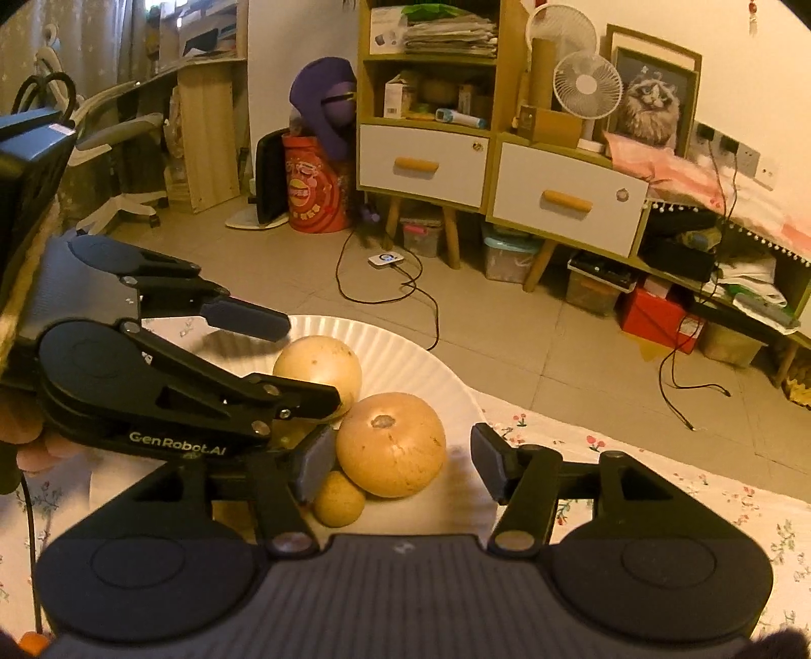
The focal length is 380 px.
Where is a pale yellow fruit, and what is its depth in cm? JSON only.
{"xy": [390, 444], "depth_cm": 15.8}
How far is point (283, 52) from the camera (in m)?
1.115
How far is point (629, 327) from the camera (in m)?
0.860
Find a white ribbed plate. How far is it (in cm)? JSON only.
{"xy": [457, 504], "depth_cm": 15.9}
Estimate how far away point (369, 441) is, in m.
0.159
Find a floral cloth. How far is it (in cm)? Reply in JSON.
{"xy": [584, 444], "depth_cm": 22.2}
